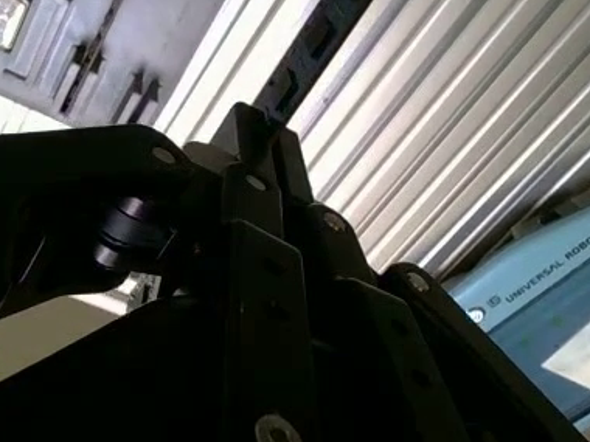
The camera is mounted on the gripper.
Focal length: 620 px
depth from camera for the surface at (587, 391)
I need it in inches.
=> ~20.7 inches
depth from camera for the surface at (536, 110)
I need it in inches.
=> ~15.8 inches
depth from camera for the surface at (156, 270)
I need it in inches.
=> ~4.2 inches
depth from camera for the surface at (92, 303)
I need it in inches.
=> ~17.3 inches
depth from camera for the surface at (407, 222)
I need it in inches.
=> ~17.3 inches
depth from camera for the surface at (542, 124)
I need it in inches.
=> ~16.1 inches
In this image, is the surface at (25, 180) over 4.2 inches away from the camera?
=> no
